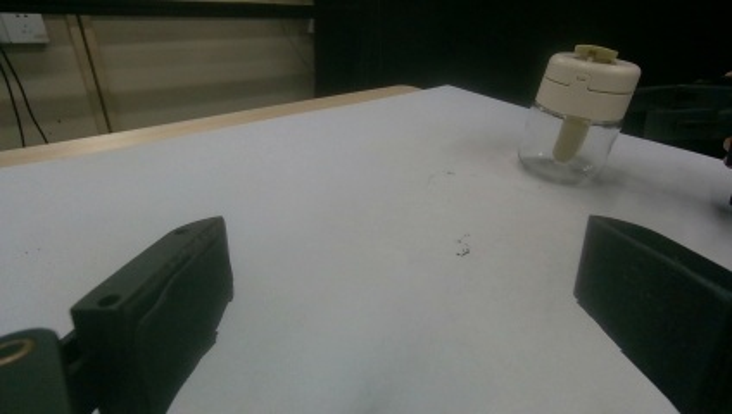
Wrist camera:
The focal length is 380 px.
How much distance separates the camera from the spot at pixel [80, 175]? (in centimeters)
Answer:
about 30.7 centimetres
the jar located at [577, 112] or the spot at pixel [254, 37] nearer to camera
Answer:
the jar located at [577, 112]
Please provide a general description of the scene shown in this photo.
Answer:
The photo shows a mostly bare white tabletop with a few small dark marks on it, viewed between two dark gripper fingers. A clear container with a cream lid stands towards the far right of the table. Behind the table are a beige wall with a socket and cables on the left and a dark area on the right.
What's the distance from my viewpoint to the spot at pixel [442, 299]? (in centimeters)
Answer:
about 22.6 centimetres
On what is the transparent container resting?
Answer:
On the white tabletop.
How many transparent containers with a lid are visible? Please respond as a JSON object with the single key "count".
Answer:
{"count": 1}
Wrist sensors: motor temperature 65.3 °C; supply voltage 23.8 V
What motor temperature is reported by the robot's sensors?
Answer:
65.3 °C
